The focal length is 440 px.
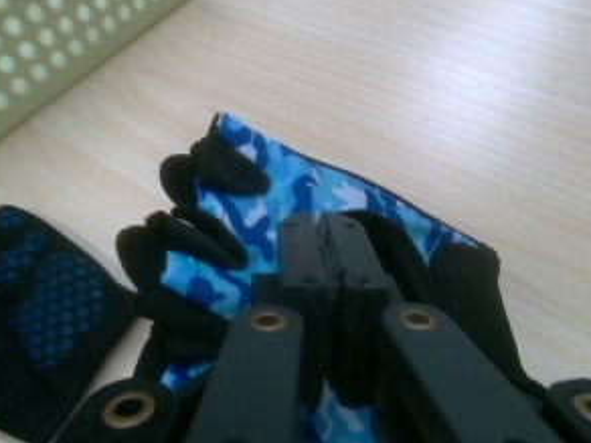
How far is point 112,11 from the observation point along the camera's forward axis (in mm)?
288

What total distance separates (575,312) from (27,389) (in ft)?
0.772

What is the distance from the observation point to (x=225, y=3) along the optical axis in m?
0.345

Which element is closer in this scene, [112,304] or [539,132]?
[112,304]

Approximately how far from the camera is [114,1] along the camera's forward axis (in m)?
0.286

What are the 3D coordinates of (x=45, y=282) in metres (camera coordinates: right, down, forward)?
(-0.116, 0.028, 0.197)

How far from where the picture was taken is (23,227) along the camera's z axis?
0.212m

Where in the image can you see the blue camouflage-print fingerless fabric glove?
(272, 219)

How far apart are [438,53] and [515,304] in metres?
0.183

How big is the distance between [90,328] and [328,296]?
0.146m

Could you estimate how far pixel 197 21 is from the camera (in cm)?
33.1

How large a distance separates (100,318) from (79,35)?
0.193 m

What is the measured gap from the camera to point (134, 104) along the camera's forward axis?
0.279 metres

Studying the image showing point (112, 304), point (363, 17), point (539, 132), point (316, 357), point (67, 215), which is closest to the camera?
point (316, 357)

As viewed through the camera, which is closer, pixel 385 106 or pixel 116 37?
pixel 385 106

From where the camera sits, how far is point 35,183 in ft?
0.798

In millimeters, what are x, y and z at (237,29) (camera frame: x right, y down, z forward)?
(-43, -143, 325)

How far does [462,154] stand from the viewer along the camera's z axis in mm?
252
